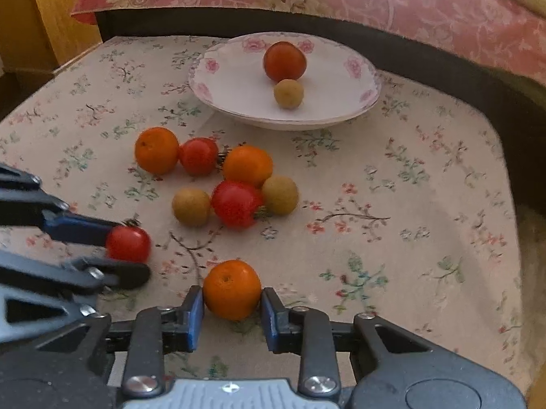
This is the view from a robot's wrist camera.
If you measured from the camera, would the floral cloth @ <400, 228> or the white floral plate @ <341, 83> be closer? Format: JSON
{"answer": "floral cloth"}
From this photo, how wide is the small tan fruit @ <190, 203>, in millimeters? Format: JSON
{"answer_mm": 26}
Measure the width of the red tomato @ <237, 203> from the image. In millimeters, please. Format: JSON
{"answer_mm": 31}
